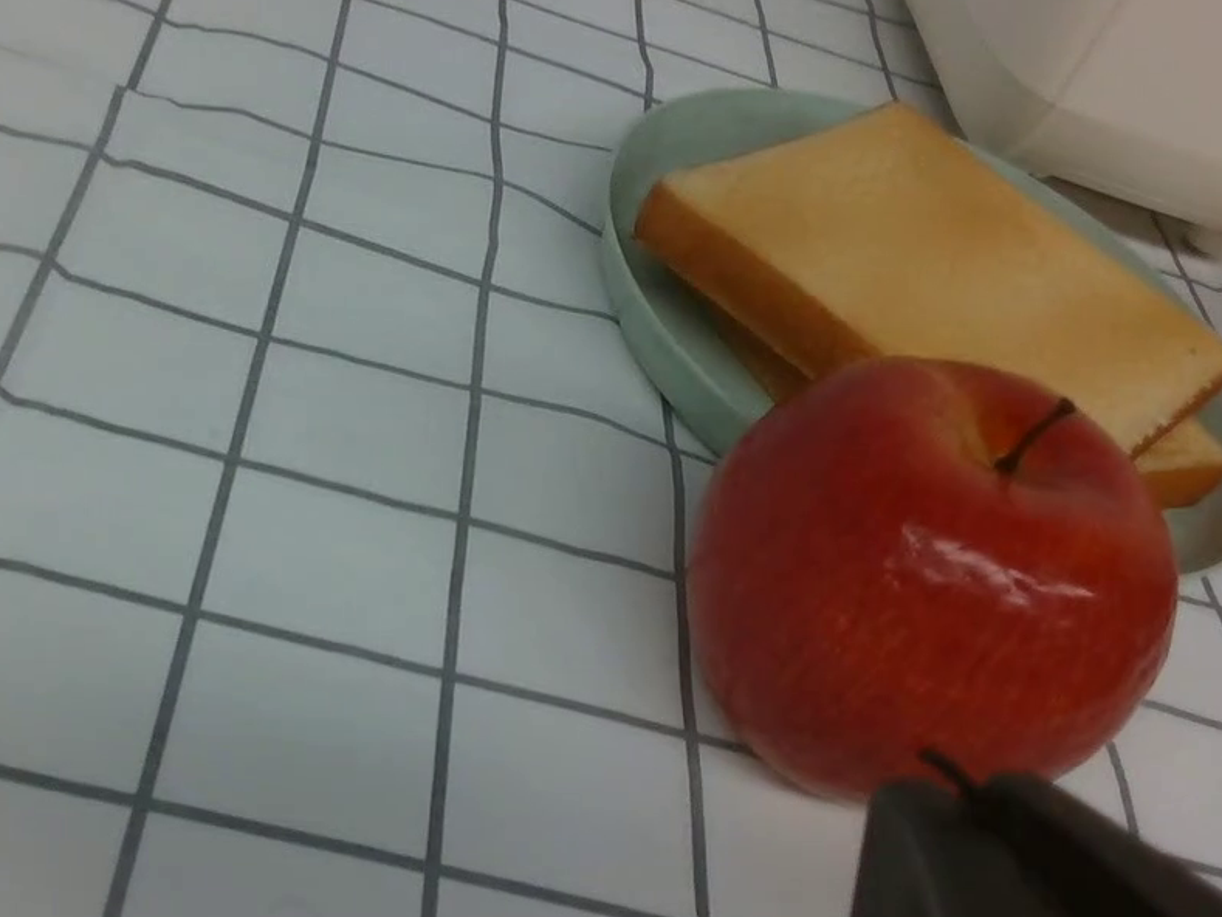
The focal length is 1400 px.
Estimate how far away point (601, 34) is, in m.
0.454
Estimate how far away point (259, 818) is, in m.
0.224
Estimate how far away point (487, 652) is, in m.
0.261
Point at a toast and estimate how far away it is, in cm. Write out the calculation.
Location: (849, 237)
Edges: (743, 156), (1141, 453)
Size in pixels = sqrt((1141 - 743)^2 + (453 - 156)^2) = 497 px
Real size ≈ 11.5 cm
Distance = focal length * real size / size in pixels = 1400 * 11.5 / 497 = 32.4 cm
